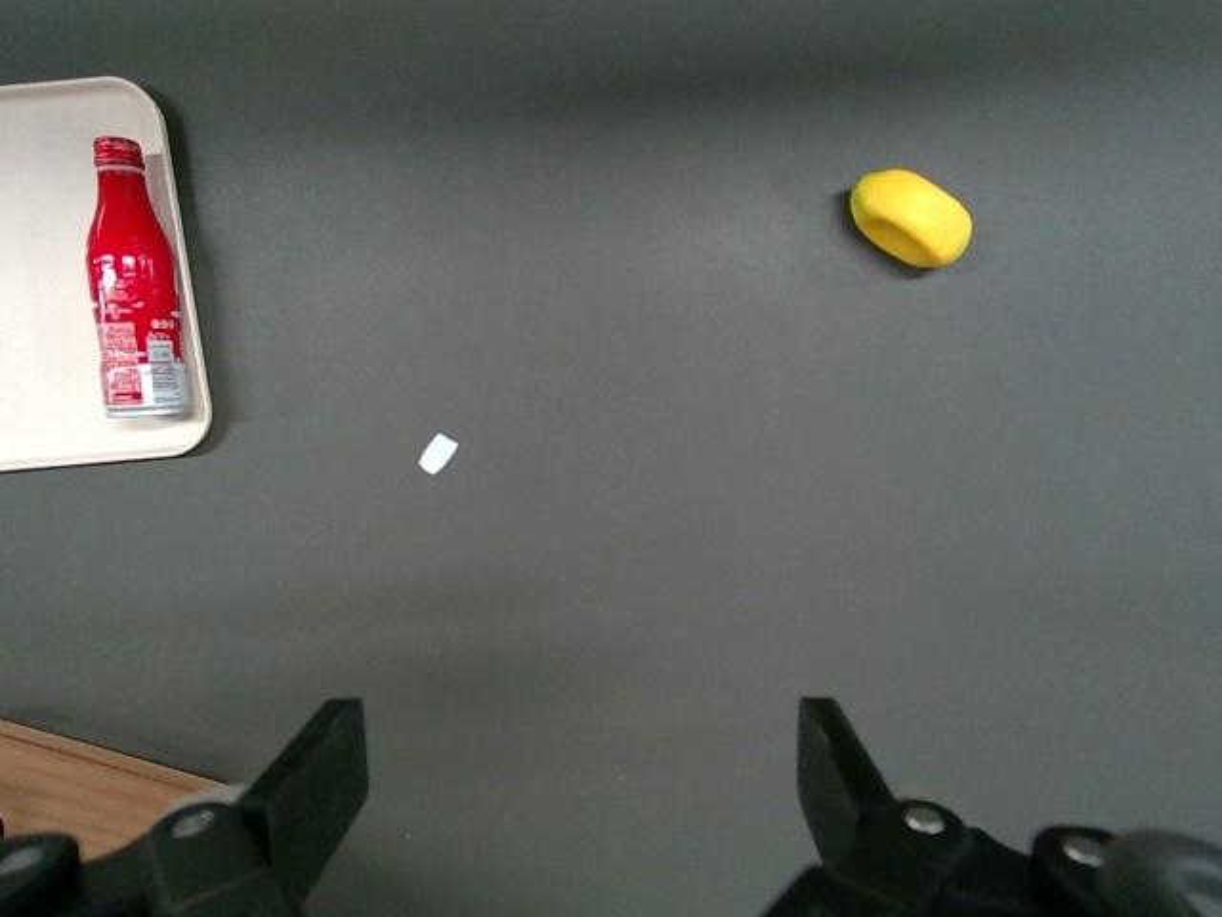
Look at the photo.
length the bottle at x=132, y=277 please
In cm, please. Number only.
18.9
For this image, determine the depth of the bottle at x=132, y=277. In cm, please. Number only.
50.2
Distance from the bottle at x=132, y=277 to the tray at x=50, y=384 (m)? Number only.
0.123
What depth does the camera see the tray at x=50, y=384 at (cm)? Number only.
54.7
